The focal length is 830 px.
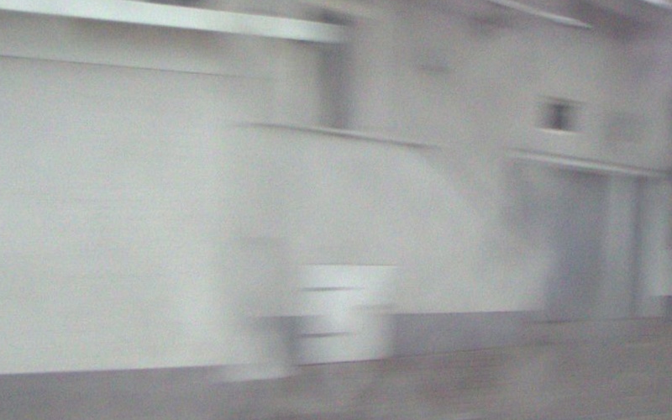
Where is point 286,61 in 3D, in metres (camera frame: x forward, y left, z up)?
(8.92, 0.50, 1.50)

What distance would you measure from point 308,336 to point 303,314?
0.22 meters

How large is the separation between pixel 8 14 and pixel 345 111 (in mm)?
5703

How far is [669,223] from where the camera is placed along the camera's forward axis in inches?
519

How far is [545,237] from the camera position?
1173 centimetres

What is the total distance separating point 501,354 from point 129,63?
16.8 ft

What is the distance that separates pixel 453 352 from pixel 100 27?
16.6 feet

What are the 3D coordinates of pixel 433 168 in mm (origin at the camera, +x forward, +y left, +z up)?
(8640, -1033, 414)

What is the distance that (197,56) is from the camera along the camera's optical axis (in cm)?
463

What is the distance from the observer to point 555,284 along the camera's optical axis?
11876mm

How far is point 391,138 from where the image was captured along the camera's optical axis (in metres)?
8.31

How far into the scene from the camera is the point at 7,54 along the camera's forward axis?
422 centimetres

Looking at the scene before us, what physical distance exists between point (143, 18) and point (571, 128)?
845 cm

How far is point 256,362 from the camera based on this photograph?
23.1 ft

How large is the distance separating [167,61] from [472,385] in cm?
372

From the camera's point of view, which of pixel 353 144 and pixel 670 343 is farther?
pixel 670 343

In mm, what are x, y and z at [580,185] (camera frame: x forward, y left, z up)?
(12189, -3686, 356)

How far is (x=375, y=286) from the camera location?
8.25 meters

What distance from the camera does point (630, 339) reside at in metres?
9.54

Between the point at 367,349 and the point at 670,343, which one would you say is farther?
the point at 670,343
